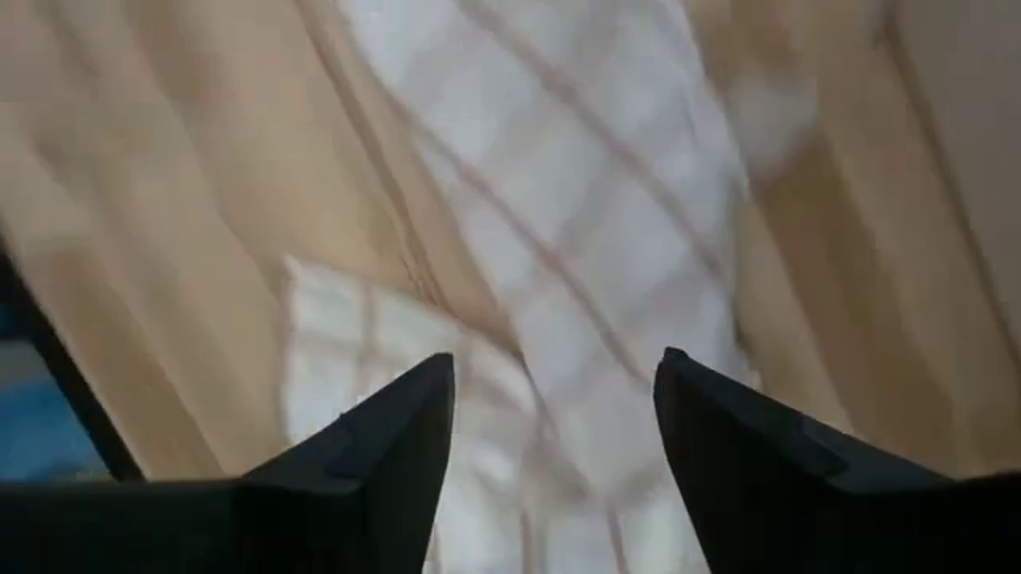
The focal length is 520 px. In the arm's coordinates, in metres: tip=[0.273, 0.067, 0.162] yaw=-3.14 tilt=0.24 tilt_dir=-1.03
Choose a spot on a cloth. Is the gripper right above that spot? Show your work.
Cloth: at (551, 90)
Going straight down, the gripper lands at: (572, 273)
Offset right in the picture: about -0.013 m
Offset up in the picture: about 0.095 m
Picture right, in the arm's axes = (cos(yaw), sin(yaw)) = (cos(-3.14), sin(-3.14)) = (-1.000, -0.002)
Picture up, in the arm's axes = (-sin(yaw), cos(yaw)) = (0.002, -1.000)
Move = offset right * picture right + offset up * picture up = -0.013 * (-1.000, -0.002) + 0.095 * (0.002, -1.000) = (0.013, -0.095) m
New position = tip + move = (0.273, 0.067) + (0.013, -0.095) = (0.286, -0.028) m
Length of the move = sqrt(0.013^2 + (-0.095)^2) = 0.096 m
Lined up (within 0.02 m)? 0.096 >= 0.02, so no
